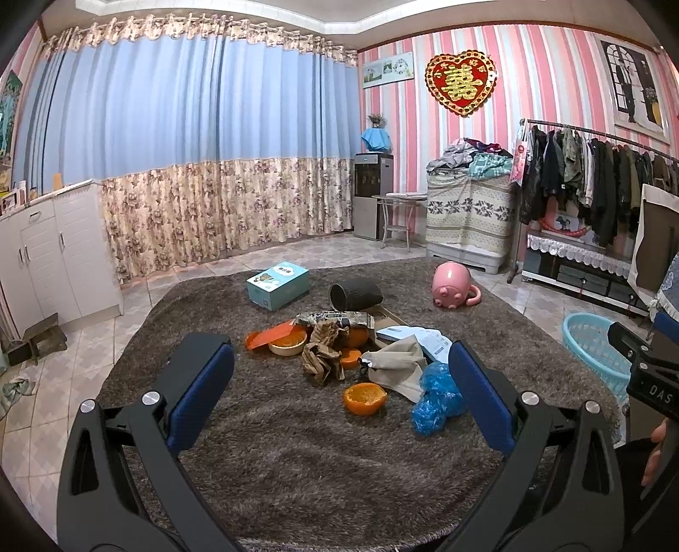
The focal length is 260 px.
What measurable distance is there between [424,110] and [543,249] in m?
1.934

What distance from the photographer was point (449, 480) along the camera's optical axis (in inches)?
6.41

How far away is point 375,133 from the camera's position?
278.0cm

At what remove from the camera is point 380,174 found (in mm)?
2834

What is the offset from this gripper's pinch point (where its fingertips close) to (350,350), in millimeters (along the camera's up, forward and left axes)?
(-77, 222, -16)

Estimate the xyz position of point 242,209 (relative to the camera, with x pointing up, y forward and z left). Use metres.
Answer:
(0.607, 2.468, 0.970)

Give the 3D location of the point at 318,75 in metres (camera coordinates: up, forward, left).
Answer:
(2.281, 2.458, 0.253)

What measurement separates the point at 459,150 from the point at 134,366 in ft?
8.151

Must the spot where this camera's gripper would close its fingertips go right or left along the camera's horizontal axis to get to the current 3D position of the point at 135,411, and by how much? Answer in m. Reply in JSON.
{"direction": "left", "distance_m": 0.060}

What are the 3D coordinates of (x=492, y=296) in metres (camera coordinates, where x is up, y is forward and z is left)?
(-0.057, 0.495, -0.330)

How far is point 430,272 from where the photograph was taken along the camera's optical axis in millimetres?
613

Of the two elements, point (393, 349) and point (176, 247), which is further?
point (176, 247)

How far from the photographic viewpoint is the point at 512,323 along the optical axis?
15.72 inches

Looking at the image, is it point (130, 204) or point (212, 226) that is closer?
point (130, 204)

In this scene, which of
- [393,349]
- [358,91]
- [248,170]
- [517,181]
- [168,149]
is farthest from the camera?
[358,91]

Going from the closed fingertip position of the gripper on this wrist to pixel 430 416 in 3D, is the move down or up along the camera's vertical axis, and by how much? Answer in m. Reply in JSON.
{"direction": "down", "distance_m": 0.114}

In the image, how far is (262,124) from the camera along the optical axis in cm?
228.7

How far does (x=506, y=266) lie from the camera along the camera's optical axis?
80.62 inches

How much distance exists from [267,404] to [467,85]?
3.007 m

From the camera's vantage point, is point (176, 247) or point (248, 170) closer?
point (176, 247)

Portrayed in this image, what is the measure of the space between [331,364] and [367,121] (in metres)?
3.303

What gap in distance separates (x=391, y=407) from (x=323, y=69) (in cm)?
338.9

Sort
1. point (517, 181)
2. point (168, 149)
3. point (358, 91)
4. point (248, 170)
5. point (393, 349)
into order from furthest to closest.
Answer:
point (358, 91), point (248, 170), point (168, 149), point (517, 181), point (393, 349)

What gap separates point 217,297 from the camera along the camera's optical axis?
1.663 ft

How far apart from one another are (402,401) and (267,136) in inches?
106.73

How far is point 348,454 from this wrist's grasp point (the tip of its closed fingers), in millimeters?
164

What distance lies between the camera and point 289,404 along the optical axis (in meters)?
0.269
